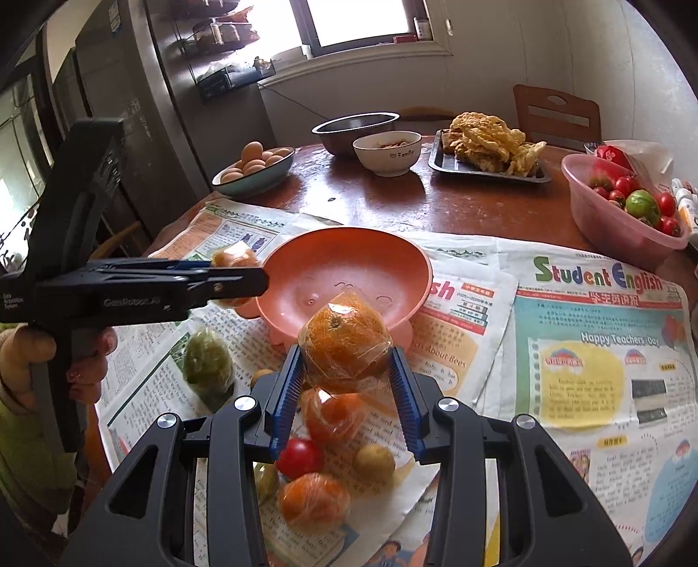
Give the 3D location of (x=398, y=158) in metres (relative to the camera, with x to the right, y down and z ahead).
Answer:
(0.079, -0.196, 0.366)

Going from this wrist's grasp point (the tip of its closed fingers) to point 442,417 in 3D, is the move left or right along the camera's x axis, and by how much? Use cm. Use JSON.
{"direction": "right", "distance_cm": 2.7}

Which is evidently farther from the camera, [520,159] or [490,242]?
[520,159]

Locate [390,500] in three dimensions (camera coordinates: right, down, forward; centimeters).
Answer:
(2.6, 12.4, 11.9)

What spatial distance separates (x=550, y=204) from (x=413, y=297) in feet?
0.917

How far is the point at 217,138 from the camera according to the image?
822 mm

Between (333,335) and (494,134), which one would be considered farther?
(494,134)

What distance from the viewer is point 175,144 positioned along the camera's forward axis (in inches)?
25.69

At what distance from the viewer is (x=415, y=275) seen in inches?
8.53

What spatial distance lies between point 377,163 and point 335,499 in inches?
16.34

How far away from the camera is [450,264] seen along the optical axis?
0.241 metres

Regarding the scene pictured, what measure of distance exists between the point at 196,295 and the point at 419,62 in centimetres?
127.2

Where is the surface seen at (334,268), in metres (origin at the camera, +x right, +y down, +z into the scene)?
(-0.011, -0.020, 0.266)

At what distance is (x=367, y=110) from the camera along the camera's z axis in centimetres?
104.6

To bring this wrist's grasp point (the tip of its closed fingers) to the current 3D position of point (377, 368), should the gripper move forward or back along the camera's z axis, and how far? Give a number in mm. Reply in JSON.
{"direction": "back", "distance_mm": 27}

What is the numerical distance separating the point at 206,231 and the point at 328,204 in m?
0.224

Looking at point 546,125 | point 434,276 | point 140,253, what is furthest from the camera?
point 140,253

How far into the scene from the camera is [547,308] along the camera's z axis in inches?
7.16

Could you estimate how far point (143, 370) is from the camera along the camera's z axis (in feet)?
0.741

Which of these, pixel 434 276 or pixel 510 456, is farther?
pixel 434 276

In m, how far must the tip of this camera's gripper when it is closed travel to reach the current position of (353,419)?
0.036

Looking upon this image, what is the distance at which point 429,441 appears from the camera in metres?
0.062

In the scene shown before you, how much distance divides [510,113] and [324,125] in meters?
0.954

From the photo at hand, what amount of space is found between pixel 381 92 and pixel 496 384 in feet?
4.113

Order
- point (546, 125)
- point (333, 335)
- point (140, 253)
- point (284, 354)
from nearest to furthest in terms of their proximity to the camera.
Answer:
point (333, 335)
point (284, 354)
point (546, 125)
point (140, 253)

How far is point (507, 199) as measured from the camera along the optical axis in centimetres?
30.7

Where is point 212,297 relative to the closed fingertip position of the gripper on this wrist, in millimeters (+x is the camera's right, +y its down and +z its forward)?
(-77, -31, 10)
